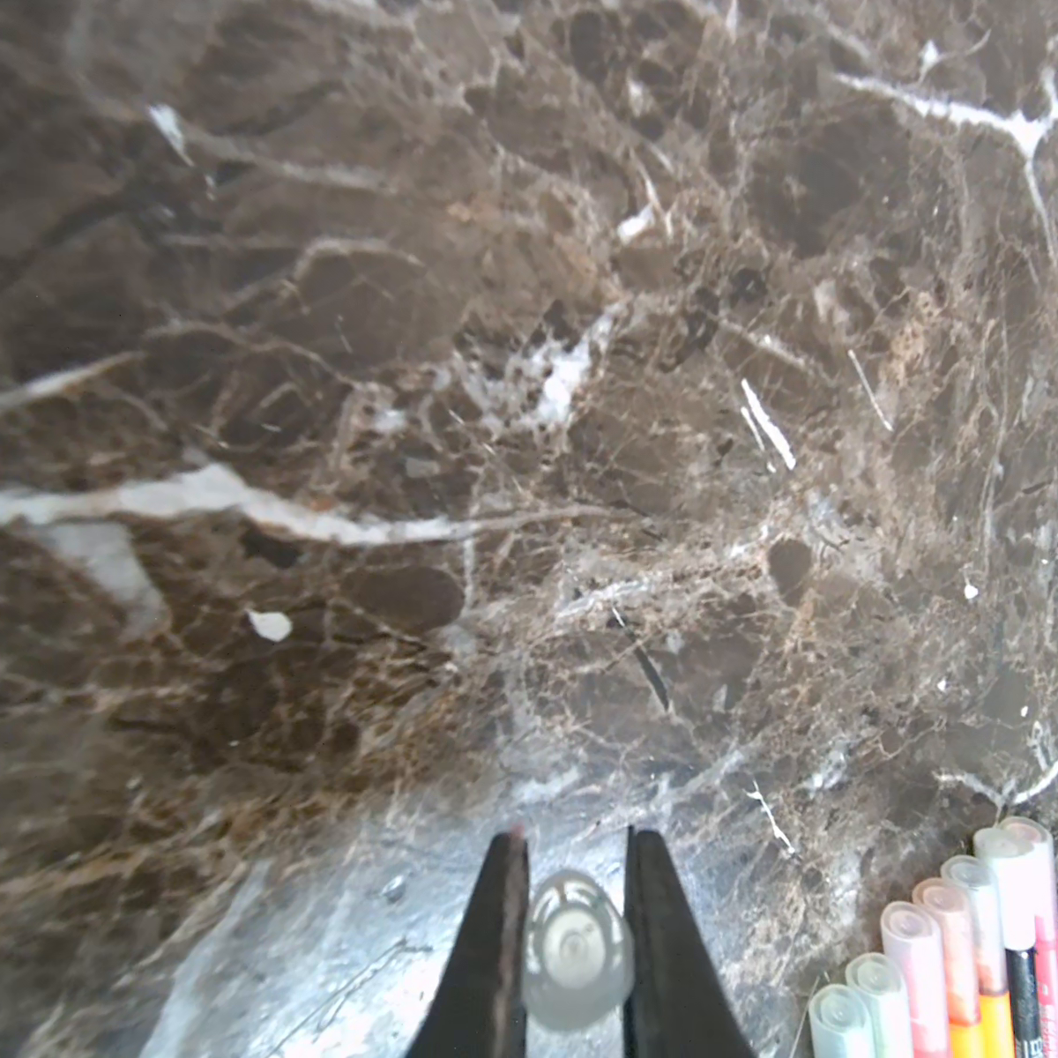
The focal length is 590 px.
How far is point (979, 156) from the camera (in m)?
0.193
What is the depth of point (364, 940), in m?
0.105
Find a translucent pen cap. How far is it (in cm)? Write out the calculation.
Pixel: (577, 951)
Edges: (527, 950), (631, 950)
Size in the image = 631 − 527 = 104 px
True size ≈ 1.2 cm
Distance from the camera = focal length × true size / size in the image = 590 × 1.2 / 104 = 6.8 cm
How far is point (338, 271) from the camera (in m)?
0.101
